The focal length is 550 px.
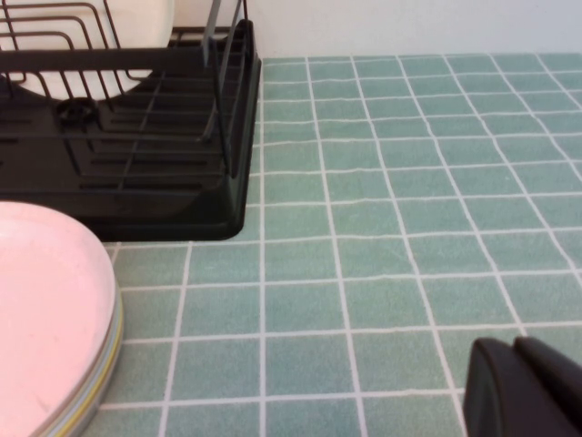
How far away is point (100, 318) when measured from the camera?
0.295 meters

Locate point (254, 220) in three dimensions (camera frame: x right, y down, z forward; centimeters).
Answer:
(-2.1, -0.3, 39.3)

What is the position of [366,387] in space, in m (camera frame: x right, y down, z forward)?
(0.045, 0.088, 0.299)

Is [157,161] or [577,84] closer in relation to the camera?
[157,161]

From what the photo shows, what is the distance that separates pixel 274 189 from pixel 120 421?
201mm

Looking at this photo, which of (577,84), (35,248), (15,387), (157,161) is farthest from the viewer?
(577,84)

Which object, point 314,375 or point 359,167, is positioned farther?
point 359,167

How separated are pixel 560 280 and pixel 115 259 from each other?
0.948ft

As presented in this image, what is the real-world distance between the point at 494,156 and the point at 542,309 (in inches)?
6.07

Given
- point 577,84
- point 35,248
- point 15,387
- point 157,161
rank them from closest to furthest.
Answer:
point 15,387 < point 35,248 < point 157,161 < point 577,84

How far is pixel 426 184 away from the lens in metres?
0.422

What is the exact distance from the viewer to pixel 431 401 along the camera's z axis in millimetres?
294

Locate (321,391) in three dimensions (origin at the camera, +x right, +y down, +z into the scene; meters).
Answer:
(0.020, 0.090, 0.297)

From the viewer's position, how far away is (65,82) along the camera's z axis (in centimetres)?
46.6

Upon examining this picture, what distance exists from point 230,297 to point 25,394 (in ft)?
0.404

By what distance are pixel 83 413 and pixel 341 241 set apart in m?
0.193

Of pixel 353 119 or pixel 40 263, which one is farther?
pixel 353 119

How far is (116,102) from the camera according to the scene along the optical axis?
19.53 inches

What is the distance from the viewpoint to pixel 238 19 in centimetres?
52.9

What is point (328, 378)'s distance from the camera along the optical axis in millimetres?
302

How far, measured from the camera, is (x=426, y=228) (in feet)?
1.267

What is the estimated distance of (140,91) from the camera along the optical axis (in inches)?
20.17

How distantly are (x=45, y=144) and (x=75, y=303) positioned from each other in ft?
0.618
